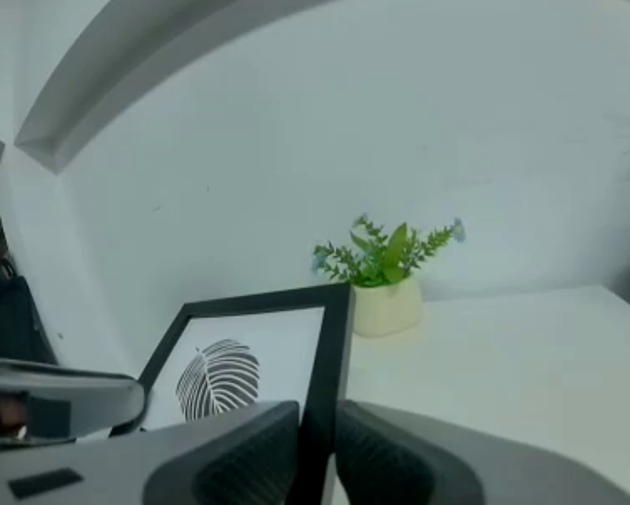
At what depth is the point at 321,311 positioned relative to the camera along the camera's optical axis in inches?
5.63

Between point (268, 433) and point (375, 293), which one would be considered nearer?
point (268, 433)

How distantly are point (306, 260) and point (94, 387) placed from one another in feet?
1.386

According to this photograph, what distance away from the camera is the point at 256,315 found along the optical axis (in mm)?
156

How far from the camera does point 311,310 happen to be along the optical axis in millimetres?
146

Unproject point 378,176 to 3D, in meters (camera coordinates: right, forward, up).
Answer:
(0.109, 0.425, 0.133)

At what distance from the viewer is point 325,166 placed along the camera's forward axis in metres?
0.446

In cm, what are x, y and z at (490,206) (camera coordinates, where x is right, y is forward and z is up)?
(29.8, 38.0, 8.3)

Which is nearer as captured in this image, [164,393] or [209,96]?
[164,393]

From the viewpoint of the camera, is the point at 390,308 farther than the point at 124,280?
No

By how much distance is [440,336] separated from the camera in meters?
0.327

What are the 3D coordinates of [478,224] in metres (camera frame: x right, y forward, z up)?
(0.282, 0.393, 0.052)

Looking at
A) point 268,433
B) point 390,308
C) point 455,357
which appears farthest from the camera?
point 390,308

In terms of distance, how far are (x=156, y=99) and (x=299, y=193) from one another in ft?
1.458

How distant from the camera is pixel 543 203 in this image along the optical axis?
13.67 inches

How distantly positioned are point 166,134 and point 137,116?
128 millimetres

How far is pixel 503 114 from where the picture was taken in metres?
0.335

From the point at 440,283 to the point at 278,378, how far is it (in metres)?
0.388

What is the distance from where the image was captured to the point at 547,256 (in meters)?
0.363

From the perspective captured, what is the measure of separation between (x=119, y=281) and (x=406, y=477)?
96.1cm

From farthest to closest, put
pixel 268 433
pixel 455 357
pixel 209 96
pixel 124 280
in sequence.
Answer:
pixel 124 280
pixel 209 96
pixel 455 357
pixel 268 433

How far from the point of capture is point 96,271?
76.3 cm

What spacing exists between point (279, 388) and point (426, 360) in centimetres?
24.0
